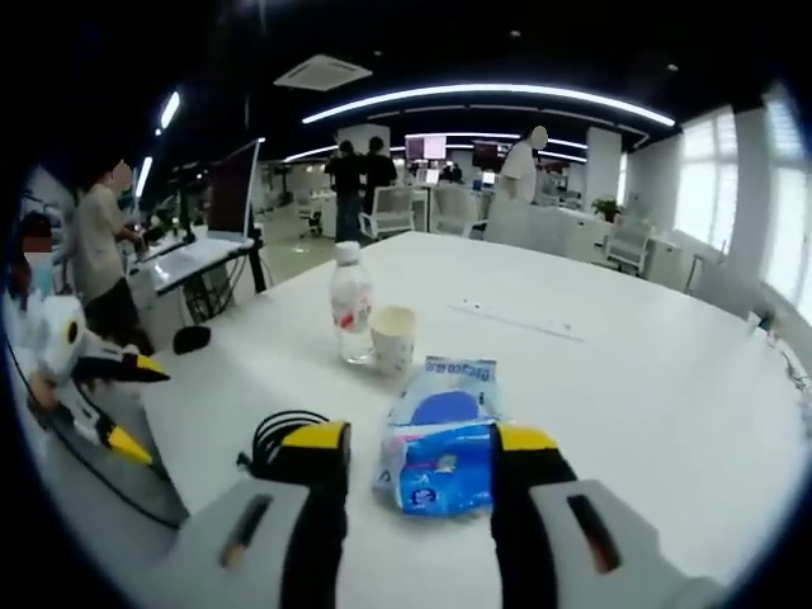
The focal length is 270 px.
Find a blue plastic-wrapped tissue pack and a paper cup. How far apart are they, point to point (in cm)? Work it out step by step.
Blue plastic-wrapped tissue pack: pixel (435, 449), depth: about 20.9 cm
Paper cup: pixel (393, 324), depth: about 34.9 cm
Difference across the image: about 11.3 cm
Depth difference = 34.9 - 20.9 = 14.0 cm
Distance = sqrt(difference across the image^2 + depth difference^2) = sqrt(11.3^2 + 14.0^2) = 18.0 cm
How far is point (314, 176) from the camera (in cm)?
455.7
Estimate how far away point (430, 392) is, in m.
0.327
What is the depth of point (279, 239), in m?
4.265
